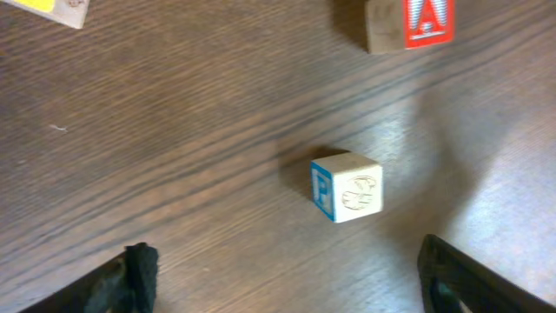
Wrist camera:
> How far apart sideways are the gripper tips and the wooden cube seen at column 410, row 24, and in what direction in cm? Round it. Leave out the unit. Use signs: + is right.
7
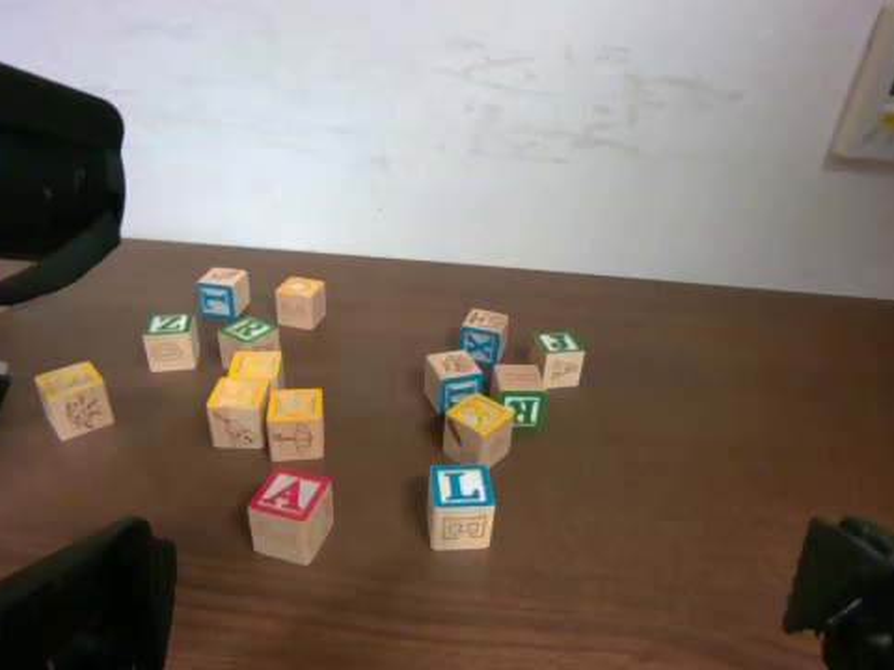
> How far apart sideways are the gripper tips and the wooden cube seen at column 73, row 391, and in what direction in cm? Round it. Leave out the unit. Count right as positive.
-22
